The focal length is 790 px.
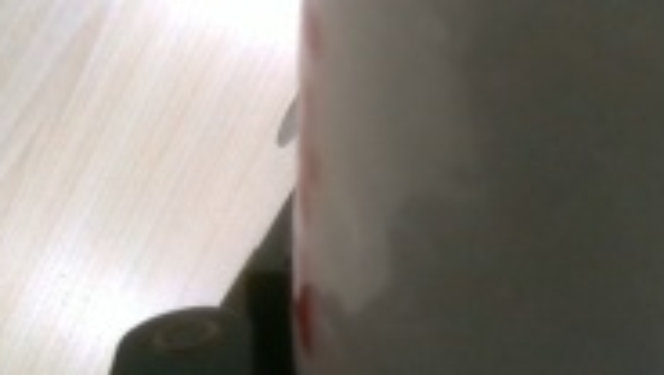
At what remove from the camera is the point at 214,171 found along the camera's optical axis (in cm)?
31.1

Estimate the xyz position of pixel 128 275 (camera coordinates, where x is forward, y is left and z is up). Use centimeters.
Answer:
(30.7, 7.2, -3.2)

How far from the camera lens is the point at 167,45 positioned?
305 millimetres

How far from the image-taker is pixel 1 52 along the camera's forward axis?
25.2 centimetres

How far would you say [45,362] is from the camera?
0.327 m

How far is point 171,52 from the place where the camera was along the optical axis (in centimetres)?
30.8

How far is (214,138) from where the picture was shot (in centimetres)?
30.6

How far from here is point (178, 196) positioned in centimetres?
30.6

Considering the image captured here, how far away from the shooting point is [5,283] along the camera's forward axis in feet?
1.021

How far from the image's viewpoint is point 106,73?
295 millimetres
